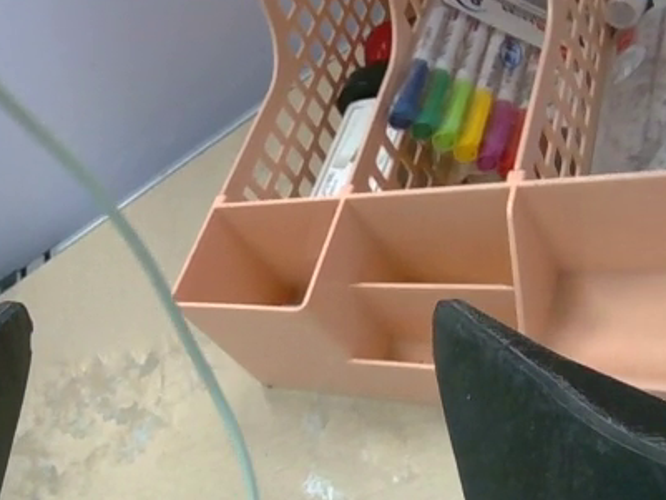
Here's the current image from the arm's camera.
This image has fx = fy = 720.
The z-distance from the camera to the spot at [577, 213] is 300 mm.
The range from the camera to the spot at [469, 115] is 383 mm.
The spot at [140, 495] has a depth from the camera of 408 mm.
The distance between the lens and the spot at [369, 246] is 354 mm.
